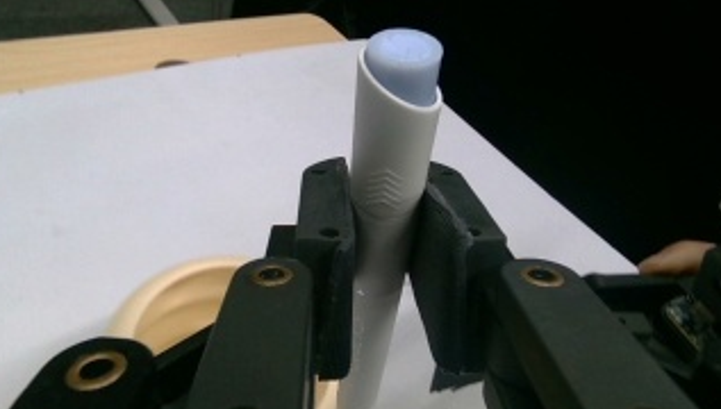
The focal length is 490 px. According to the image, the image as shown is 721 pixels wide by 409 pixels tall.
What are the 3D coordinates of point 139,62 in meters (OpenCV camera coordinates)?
(-0.215, -0.139, 0.469)

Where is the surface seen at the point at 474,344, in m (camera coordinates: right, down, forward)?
(0.019, 0.024, 0.085)

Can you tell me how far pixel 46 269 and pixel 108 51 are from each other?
0.874ft

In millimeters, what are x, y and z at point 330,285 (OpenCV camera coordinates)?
(-5, 13, 82)

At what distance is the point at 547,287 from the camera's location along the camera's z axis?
0.237 ft

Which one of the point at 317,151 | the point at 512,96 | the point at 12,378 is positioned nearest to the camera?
the point at 12,378

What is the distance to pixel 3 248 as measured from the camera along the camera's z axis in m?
0.28

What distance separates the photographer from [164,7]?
5.162 ft

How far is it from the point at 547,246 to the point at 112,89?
0.41 m

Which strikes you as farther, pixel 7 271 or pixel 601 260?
pixel 601 260

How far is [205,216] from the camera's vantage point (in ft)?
1.16

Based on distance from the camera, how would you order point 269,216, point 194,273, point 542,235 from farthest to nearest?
1. point 542,235
2. point 269,216
3. point 194,273

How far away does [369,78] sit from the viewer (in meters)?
0.08

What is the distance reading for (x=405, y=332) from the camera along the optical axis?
0.35m

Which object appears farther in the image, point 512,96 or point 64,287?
point 512,96

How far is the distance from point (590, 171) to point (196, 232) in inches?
29.85

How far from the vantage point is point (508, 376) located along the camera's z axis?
0.08m

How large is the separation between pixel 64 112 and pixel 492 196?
384mm

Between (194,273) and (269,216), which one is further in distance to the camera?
(269,216)

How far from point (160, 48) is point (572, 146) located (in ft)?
2.33

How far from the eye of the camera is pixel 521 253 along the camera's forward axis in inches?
17.60

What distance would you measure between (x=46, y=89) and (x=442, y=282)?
408 millimetres

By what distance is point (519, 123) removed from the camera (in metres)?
0.95
